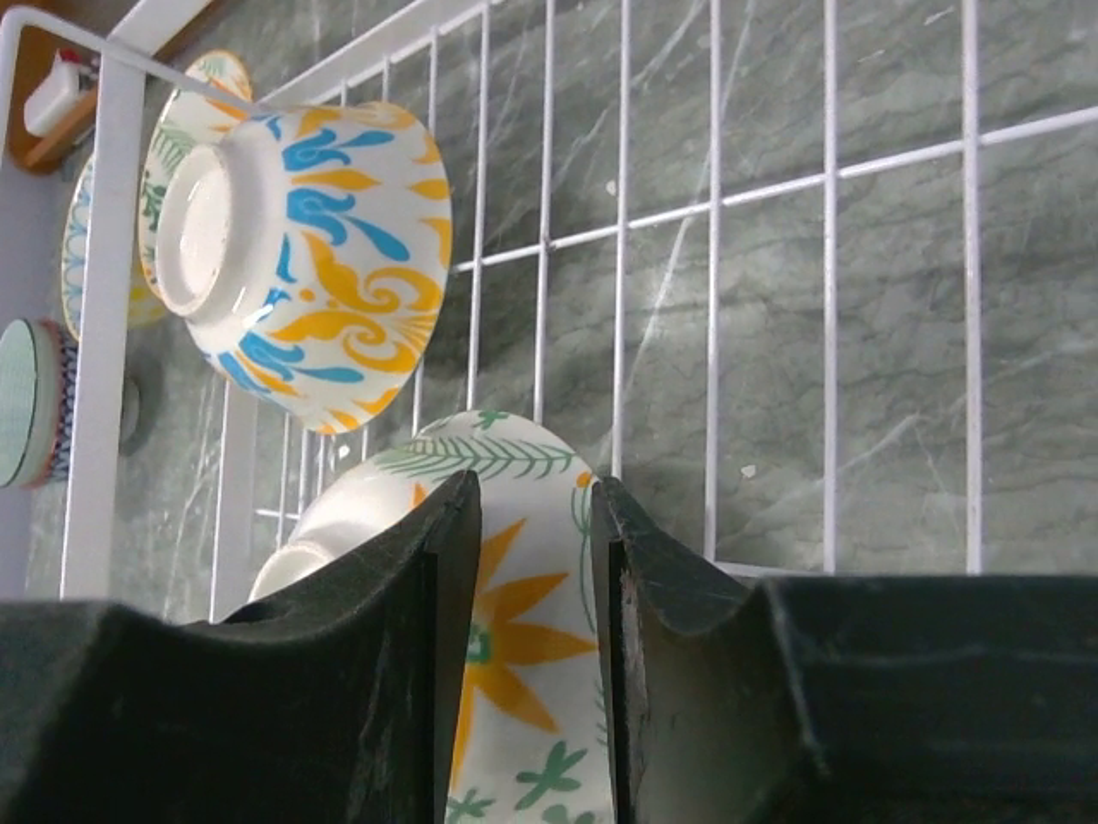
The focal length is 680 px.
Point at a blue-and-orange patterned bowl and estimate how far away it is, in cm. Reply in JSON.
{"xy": [302, 239], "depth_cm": 19.5}
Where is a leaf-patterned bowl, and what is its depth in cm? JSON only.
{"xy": [532, 763], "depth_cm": 13.8}
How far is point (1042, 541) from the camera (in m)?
0.15
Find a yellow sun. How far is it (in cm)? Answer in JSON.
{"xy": [501, 642], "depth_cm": 14.1}
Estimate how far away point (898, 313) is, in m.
0.17
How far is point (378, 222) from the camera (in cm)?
20.3
